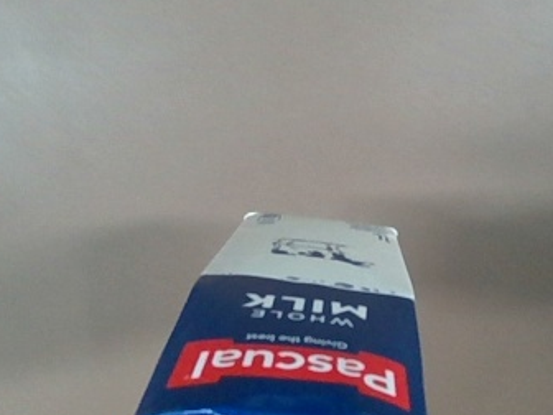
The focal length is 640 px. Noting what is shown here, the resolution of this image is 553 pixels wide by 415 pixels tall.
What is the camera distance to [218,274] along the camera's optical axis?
192 mm

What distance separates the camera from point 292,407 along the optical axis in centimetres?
13.4

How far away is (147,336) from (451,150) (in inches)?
11.38

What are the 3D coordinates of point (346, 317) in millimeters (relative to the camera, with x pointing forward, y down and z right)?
(169, 30, 19)

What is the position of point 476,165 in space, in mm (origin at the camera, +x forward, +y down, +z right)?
(497, -33, 158)

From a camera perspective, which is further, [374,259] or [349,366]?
[374,259]

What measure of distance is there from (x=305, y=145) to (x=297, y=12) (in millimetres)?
98

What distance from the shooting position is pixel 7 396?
0.543 metres

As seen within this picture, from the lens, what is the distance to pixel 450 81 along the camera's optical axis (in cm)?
48.7

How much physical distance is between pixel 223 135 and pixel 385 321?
1.140 feet

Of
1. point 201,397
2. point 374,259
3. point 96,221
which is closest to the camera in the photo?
point 201,397

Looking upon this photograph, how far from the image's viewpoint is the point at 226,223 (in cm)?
51.2

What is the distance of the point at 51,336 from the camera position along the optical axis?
0.532 m

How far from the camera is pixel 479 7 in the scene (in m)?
0.477

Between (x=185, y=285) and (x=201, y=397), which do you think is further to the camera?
(x=185, y=285)

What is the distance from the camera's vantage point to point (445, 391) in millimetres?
530

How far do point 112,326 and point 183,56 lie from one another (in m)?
0.223

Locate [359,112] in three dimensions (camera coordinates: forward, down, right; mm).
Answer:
(493, -72, 64)

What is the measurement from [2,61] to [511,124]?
387 mm

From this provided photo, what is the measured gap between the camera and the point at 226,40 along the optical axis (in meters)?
0.487

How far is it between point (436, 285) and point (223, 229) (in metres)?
0.180

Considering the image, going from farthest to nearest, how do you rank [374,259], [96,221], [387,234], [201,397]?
[96,221] > [387,234] > [374,259] > [201,397]
